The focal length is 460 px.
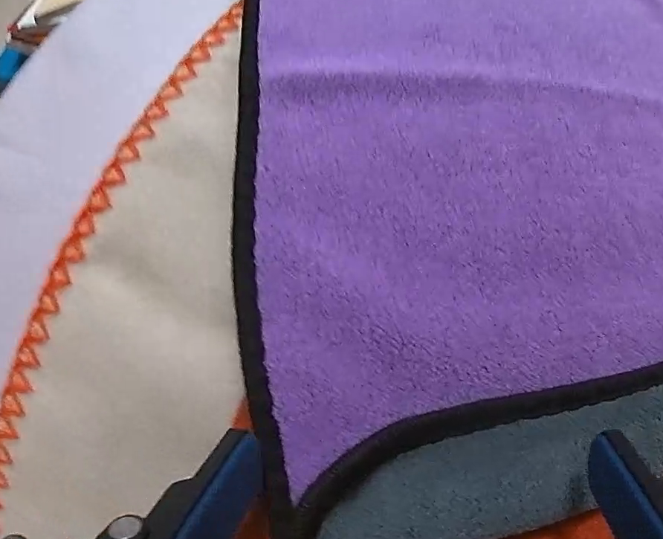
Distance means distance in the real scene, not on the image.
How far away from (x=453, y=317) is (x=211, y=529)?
0.296ft

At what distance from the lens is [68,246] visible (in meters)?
0.14

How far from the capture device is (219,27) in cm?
17.0

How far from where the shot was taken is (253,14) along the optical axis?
0.546ft

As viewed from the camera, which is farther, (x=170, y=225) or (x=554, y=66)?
(x=554, y=66)

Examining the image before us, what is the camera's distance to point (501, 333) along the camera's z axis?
0.13 meters

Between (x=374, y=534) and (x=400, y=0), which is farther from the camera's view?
(x=400, y=0)

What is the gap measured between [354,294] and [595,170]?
0.11 metres

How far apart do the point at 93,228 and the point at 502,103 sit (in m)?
0.15

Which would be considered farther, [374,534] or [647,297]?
[647,297]

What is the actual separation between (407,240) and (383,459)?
67 millimetres

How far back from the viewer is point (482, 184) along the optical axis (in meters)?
0.15

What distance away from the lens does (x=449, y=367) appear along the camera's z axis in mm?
129

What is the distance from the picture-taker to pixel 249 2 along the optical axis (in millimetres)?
169

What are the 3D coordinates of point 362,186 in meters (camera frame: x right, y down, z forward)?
(0.009, -0.026, 0.145)

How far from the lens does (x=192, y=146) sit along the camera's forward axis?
152 millimetres

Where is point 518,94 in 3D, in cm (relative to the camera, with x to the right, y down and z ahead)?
(7.1, -7.2, 16.2)

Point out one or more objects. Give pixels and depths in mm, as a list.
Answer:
- grey underside (497, 479): 111 mm
- purple towel (497, 181): 149 mm
